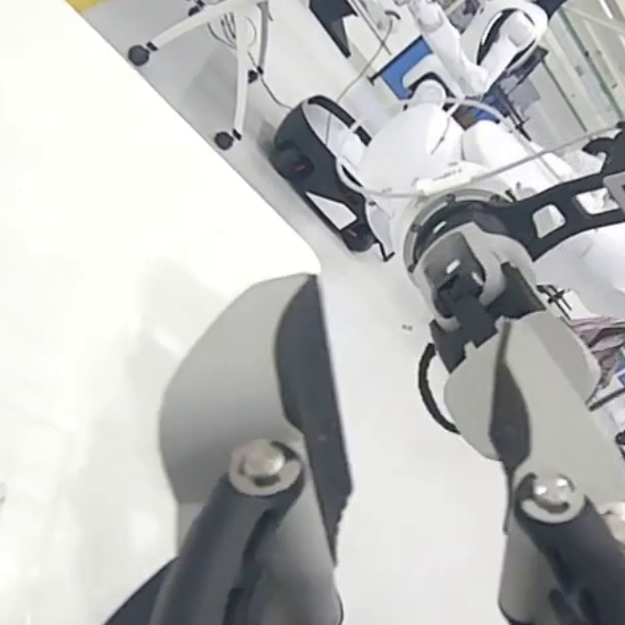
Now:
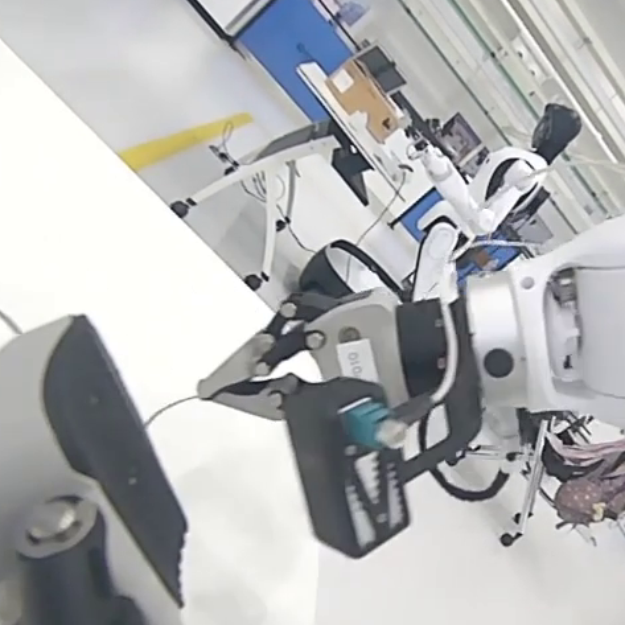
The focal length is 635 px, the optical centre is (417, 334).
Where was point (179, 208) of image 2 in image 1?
[137, 54]
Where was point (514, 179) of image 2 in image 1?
[511, 33]
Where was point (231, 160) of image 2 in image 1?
out of view
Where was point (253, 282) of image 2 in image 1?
[223, 140]
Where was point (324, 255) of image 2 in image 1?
[301, 112]
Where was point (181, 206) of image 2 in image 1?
[140, 52]
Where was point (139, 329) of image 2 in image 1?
[88, 217]
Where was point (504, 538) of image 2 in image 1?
hidden
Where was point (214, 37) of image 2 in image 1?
out of view
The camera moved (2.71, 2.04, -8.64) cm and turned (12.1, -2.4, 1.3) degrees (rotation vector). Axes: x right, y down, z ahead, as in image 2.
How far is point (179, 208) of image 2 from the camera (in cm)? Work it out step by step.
Same point in image 1: (137, 54)
Lens distortion: too large to triangulate
Estimated depth ≈ 249.3 cm
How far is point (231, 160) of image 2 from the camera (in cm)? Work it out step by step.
Same point in image 1: out of view, so can't triangulate
Estimated depth ≈ 359.5 cm
